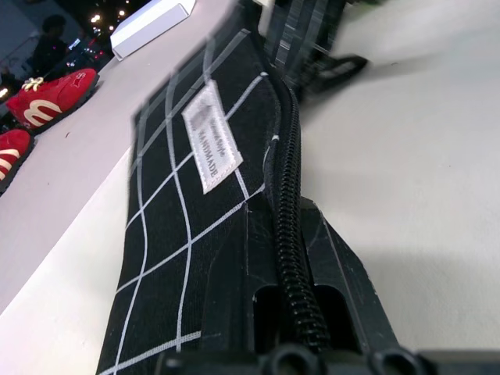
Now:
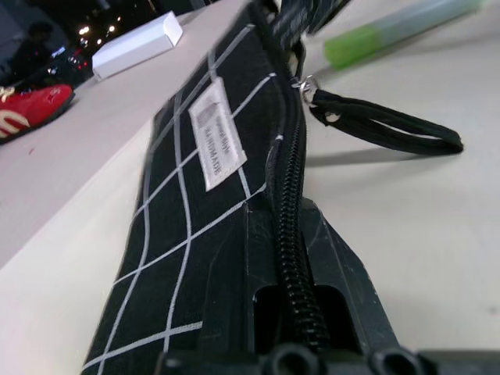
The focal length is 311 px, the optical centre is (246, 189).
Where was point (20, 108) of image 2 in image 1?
[51, 96]
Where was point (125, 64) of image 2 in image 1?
[143, 40]
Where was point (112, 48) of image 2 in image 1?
[129, 24]
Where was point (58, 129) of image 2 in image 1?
[88, 111]
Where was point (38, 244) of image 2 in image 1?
[92, 210]
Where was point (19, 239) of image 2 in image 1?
[73, 209]
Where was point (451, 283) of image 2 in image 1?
out of view
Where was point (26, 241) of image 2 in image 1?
[80, 210]
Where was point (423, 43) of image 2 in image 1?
out of view
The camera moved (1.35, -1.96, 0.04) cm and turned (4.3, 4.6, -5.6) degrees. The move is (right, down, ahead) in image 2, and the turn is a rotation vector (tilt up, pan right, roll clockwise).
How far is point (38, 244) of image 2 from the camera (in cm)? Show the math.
Same point in image 1: (92, 210)
Lens distortion: small
Without the rotation = (92, 210) rotated by (-4.3, -4.6, 5.6) degrees = (56, 218)
Shift in y = 218 - 244 = -26 px
Pixels from centre = 218 - 189 = 29 px
Depth = (focal length * move down - pixels from centre * move ahead) / shift = (311 * (-1.96) - 29 * 0.04) / (-26) = (-609.56 - 1.16) / (-26) = -610.72 / (-26) = 23.5 cm
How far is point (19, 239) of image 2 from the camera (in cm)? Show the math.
Same point in image 1: (73, 209)
Lens distortion: small
Without the rotation = (73, 209) rotated by (-4.3, -4.6, 5.6) degrees = (35, 215)
Shift in y = 215 - 239 = -24 px
Pixels from centre = 215 - 189 = 26 px
Depth = (focal length * move down - pixels from centre * move ahead) / shift = (311 * (-1.96) - 26 * 0.04) / (-24) = (-609.56 - 1.04) / (-24) = -610.6 / (-24) = 25.4 cm
